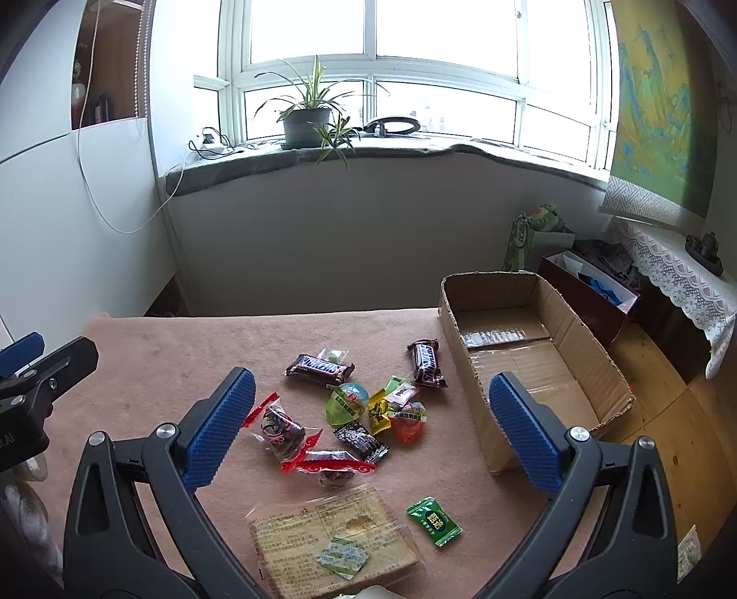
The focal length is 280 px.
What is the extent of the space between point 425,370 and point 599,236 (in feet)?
3.550

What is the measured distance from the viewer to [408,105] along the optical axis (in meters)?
1.252

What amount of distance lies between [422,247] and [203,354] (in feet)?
2.221

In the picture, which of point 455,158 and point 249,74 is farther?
point 249,74

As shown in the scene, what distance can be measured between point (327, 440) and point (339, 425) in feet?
0.068

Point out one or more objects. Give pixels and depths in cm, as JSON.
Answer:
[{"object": "pink table cover", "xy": [184, 341], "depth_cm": 35.0}, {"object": "cardboard box", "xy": [571, 330], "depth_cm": 30.2}]

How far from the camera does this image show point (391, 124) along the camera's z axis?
3.723 feet

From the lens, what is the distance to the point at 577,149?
1380 mm

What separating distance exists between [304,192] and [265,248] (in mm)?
204

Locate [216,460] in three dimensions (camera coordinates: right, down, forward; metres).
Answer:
(-0.049, 0.054, 0.070)

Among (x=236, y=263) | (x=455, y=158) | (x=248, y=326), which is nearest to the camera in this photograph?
(x=248, y=326)

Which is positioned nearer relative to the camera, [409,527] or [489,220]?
[409,527]

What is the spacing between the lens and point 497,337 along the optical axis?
0.358m

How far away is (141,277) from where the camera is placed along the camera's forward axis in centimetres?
59.2

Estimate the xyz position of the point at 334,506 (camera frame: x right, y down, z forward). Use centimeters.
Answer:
(-2.5, 15.5, 16.1)

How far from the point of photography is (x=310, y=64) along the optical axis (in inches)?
41.45

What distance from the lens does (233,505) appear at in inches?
7.03

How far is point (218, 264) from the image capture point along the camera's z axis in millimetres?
799
